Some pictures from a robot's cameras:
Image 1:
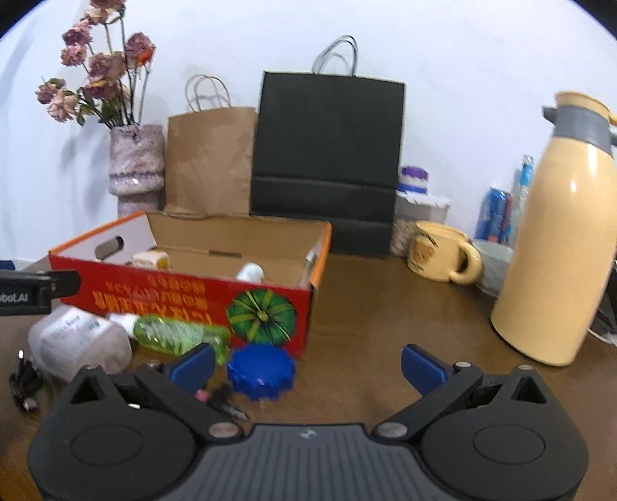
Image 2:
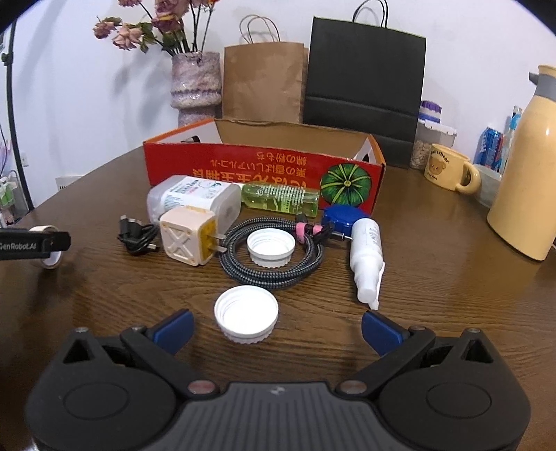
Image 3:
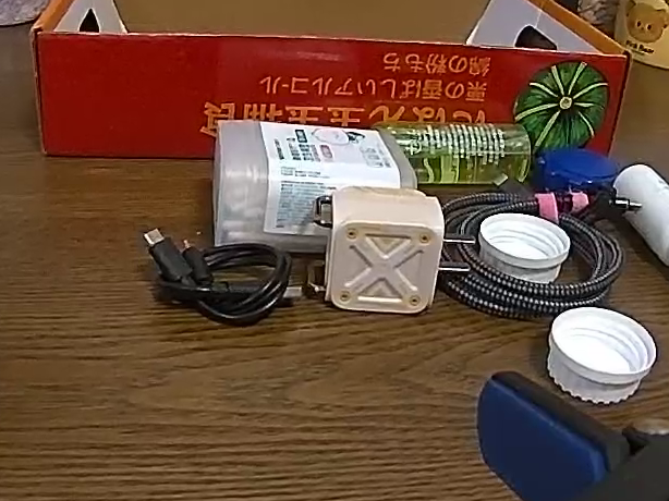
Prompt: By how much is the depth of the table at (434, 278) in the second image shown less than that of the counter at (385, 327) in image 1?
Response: 0.084 meters.

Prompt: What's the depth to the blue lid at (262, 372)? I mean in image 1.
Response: 0.203 meters.

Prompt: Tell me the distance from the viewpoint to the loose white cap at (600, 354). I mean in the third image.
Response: 0.263 meters.

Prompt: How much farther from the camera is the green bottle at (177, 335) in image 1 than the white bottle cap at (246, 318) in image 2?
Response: 0.060 meters.

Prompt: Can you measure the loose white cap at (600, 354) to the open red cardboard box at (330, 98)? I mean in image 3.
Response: 0.207 meters.

